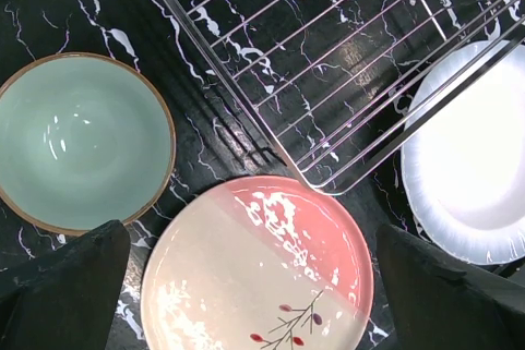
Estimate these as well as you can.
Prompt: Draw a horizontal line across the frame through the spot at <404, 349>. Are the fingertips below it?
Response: no

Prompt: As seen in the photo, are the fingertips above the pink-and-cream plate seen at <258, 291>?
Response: yes

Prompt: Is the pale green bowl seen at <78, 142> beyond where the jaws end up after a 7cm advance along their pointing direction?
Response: yes

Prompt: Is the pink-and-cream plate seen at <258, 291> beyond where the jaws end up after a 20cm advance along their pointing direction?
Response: no

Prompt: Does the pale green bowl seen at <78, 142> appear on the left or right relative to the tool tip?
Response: left

